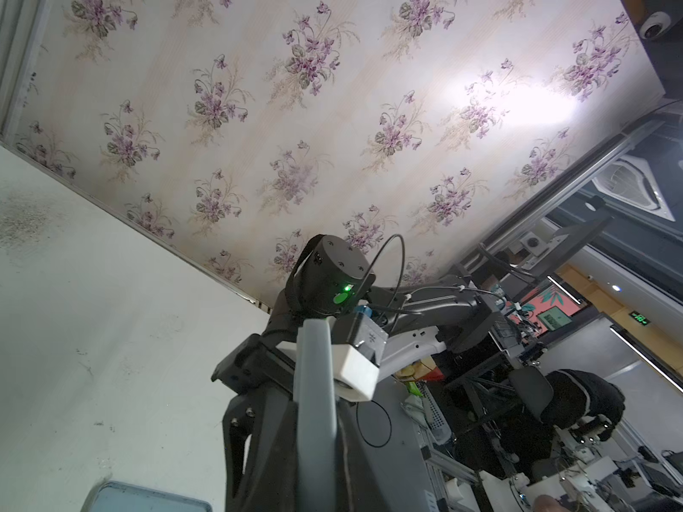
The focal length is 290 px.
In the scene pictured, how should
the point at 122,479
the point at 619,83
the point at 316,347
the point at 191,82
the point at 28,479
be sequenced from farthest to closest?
the point at 619,83 > the point at 191,82 > the point at 122,479 > the point at 28,479 > the point at 316,347

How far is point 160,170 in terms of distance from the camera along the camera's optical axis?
24.63 inches

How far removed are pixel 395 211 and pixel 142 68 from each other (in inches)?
24.34

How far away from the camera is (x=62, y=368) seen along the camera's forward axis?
360 mm

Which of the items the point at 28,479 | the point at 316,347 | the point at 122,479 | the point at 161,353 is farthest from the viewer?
the point at 161,353

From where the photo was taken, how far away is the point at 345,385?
0.184 metres

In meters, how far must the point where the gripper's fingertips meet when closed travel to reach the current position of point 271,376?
0.134

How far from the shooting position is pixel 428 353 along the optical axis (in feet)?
1.721

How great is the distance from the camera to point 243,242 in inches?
29.26

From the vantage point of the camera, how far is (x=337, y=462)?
72 mm

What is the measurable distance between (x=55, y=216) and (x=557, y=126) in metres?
1.045

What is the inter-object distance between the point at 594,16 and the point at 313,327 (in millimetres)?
834

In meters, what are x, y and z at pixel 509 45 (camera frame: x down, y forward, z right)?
(-0.394, 0.602, 0.333)

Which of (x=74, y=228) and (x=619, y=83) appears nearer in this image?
(x=74, y=228)

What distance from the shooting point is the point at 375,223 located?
2.502 feet

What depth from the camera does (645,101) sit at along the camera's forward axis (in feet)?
2.223

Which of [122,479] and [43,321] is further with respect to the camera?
[43,321]

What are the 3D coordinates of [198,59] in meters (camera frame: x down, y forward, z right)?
(-0.360, 0.536, -0.282)

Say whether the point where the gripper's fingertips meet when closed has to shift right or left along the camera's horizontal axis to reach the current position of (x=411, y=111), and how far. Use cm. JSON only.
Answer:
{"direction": "right", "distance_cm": 15.9}

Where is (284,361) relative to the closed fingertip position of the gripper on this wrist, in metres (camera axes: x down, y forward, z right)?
(0.030, 0.137, -0.039)

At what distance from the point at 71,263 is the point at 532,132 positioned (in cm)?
95.9

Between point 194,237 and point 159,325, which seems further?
point 194,237

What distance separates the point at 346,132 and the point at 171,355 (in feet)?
1.795

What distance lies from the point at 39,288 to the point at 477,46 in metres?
0.869

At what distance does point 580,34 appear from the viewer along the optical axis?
606mm

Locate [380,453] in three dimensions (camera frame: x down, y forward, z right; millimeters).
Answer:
(455, 727, 92)

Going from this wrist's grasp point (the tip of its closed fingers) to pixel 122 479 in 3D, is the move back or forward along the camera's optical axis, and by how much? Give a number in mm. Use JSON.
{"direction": "forward", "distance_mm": 246}
